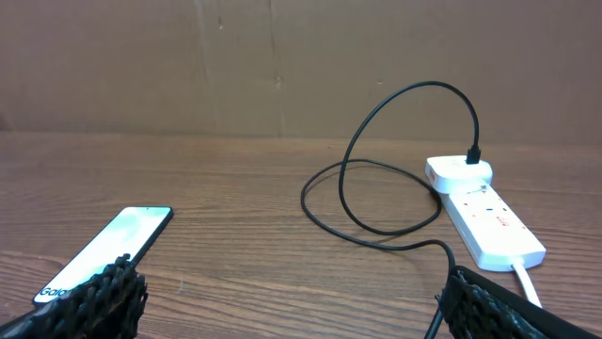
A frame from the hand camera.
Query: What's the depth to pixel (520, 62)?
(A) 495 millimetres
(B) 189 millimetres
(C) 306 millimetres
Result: (A) 495 millimetres
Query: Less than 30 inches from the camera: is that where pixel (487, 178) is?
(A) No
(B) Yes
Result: (B) Yes
